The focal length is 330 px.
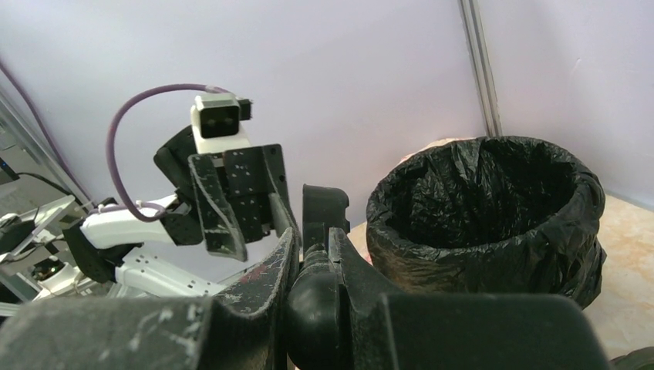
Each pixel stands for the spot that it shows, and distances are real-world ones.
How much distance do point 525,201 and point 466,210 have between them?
77 millimetres

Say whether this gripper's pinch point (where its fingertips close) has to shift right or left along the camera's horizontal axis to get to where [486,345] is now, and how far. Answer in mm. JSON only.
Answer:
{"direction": "right", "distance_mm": 19}

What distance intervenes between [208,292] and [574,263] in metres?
0.531

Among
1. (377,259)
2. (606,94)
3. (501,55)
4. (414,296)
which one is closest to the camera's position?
(414,296)

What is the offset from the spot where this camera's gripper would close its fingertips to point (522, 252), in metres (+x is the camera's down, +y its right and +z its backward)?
(0.038, 0.179, -0.147)

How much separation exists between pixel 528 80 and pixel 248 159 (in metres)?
0.709

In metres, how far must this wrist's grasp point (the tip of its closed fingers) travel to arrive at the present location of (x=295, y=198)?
0.751

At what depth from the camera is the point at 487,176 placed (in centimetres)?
46.6

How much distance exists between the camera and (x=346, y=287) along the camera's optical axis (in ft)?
0.268

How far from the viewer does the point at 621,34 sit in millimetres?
533

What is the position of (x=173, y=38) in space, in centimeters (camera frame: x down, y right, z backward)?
(-31.3, -32.4, -69.4)

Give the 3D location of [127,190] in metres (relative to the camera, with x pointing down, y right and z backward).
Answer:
(0.006, -0.476, -0.789)

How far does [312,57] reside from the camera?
77.2 cm

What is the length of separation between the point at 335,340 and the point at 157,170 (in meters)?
0.826

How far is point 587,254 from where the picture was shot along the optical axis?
1.060 feet

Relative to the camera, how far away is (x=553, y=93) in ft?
2.327

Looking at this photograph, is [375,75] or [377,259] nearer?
[377,259]

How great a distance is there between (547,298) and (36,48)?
0.900 meters

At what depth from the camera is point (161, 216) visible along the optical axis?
461 millimetres

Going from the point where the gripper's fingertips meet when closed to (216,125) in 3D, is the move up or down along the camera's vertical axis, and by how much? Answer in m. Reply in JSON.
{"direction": "up", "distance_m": 0.085}

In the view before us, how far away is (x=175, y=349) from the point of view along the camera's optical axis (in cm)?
3.1

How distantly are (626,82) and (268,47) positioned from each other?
68.0 cm

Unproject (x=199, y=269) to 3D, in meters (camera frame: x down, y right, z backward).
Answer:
(0.223, -0.348, -0.903)

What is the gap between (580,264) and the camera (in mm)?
324

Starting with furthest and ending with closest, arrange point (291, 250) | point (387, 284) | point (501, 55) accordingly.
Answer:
point (501, 55) > point (291, 250) > point (387, 284)

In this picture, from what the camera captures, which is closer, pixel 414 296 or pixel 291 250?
pixel 414 296

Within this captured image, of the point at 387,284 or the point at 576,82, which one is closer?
the point at 387,284
